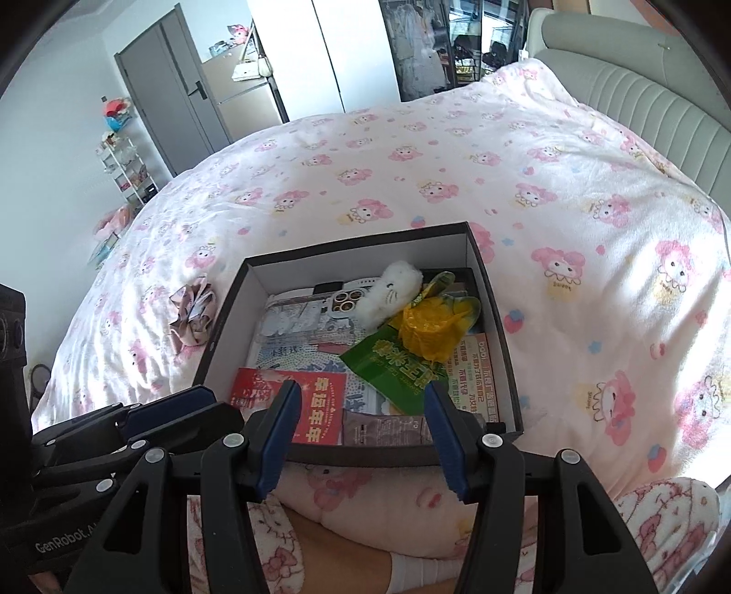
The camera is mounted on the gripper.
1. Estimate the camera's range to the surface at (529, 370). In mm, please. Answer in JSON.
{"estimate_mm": 271}
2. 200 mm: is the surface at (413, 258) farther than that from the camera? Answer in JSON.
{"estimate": true}
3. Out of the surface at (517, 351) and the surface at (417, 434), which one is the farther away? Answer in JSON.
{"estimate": "surface at (517, 351)"}
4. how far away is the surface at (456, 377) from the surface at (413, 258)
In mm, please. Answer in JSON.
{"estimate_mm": 159}
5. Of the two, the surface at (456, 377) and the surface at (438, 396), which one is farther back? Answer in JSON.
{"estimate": "surface at (456, 377)"}
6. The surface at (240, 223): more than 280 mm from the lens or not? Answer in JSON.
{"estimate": true}
